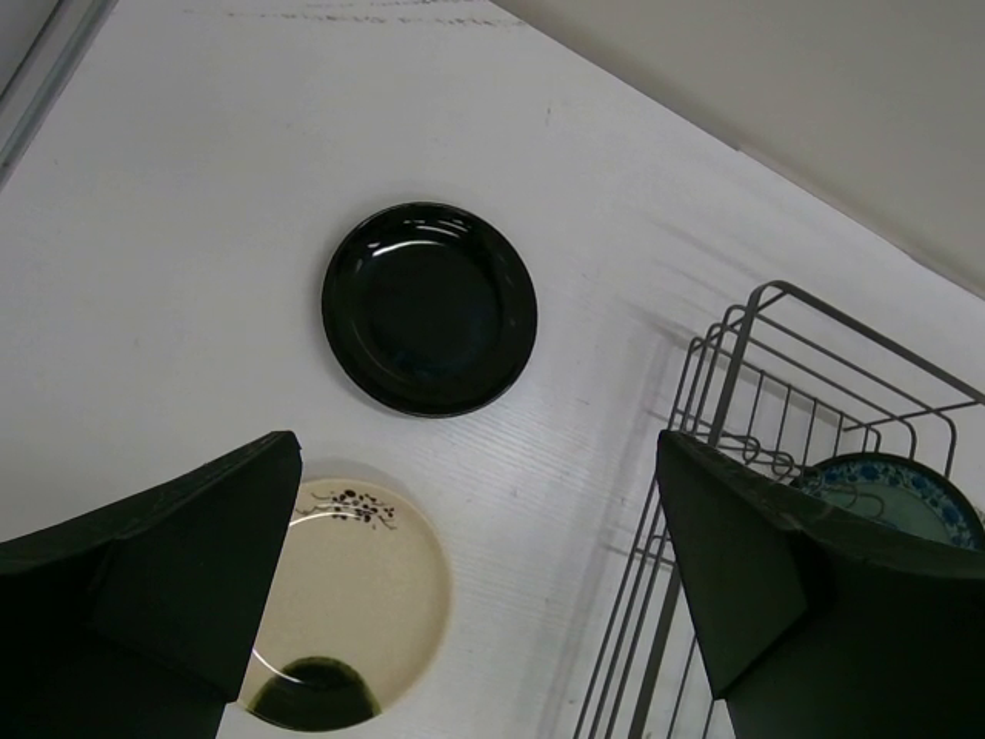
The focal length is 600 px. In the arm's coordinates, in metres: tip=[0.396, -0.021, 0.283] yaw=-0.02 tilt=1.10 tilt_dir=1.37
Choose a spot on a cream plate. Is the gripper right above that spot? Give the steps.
Cream plate: at (354, 624)
Spot straight below the gripper: (354, 470)
Error right in the picture ≈ 0.004 m
Error up in the picture ≈ -0.098 m
Picture right, in the arm's axes = (cos(yaw), sin(yaw)) = (cos(-0.02), sin(-0.02)) = (1.000, -0.020)
Picture up, in the arm's axes = (-sin(yaw), cos(yaw)) = (0.020, 1.000)
Move = error right × picture right + error up × picture up = 0.004 × (1.000, -0.020) + (-0.098) × (0.020, 1.000) = (0.002, -0.098) m
Target = tip + move = (0.396, -0.021) + (0.002, -0.098) = (0.398, -0.119) m
Distance to move = √(0.002² + (-0.098)²) = 0.098 m
Lined up (within 0.02 m)? 0.098 ≥ 0.02, so no
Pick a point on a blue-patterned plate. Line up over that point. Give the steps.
Blue-patterned plate: at (887, 488)
Spot straight below the gripper: (354, 470)
Error right in the picture ≈ 0.377 m
Error up in the picture ≈ -0.014 m
Picture right, in the arm's axes = (cos(yaw), sin(yaw)) = (cos(-0.02), sin(-0.02)) = (1.000, -0.020)
Picture up, in the arm's axes = (-sin(yaw), cos(yaw)) = (0.020, 1.000)
Move = error right × picture right + error up × picture up = 0.377 × (1.000, -0.020) + (-0.014) × (0.020, 1.000) = (0.377, -0.022) m
Target = tip + move = (0.396, -0.021) + (0.377, -0.022) = (0.773, -0.043) m
Distance to move = √(0.377² + (-0.022)²) = 0.378 m
Lined up to begin with (within 0.02 m)? 0.378 ≥ 0.02, so no
